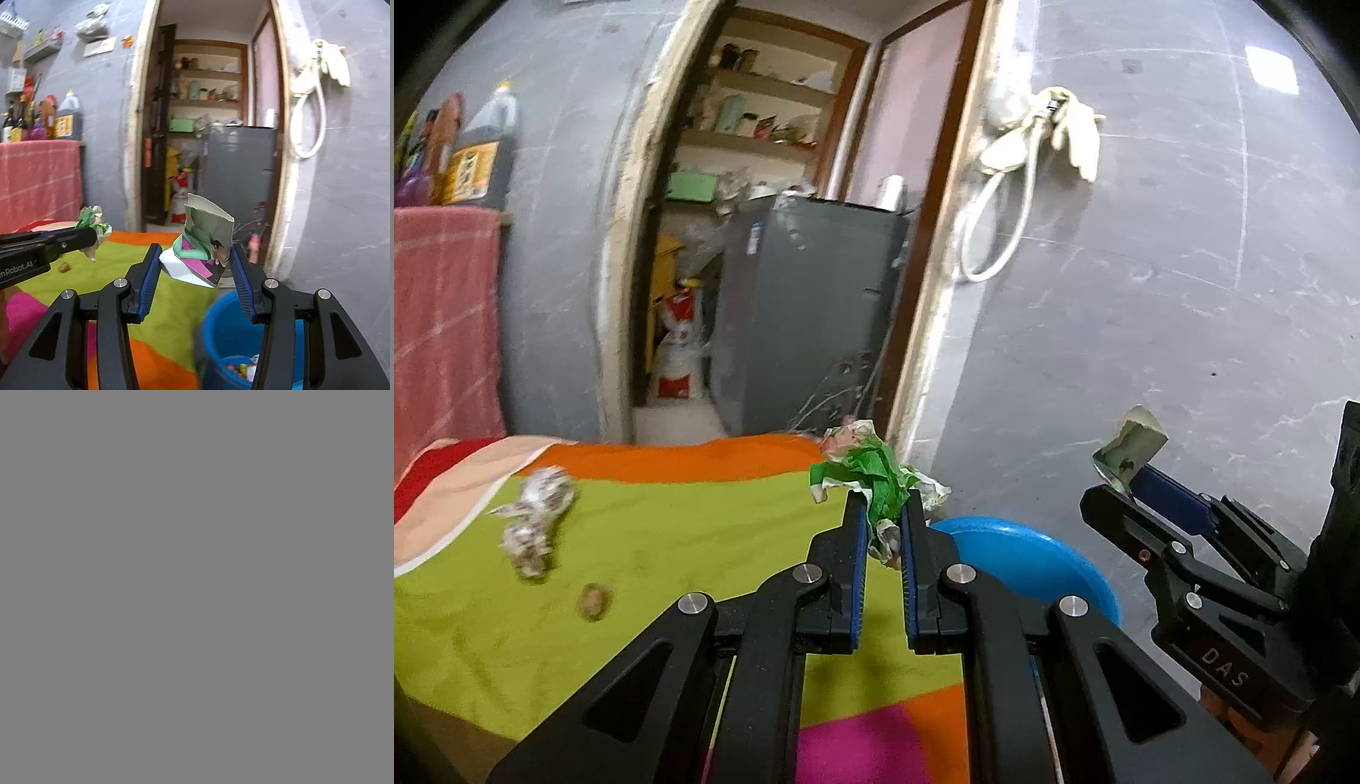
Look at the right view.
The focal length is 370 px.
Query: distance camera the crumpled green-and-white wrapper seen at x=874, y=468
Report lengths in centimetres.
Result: approx. 12.3 cm
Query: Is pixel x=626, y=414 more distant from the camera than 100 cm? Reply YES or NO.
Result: NO
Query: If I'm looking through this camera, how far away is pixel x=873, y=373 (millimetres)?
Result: approx. 1171 mm
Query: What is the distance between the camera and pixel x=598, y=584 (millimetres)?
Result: approx. 155 mm
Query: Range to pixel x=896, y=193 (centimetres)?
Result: approx. 110.1 cm
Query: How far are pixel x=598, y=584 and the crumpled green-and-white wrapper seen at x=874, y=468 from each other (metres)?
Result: approx. 0.191 m
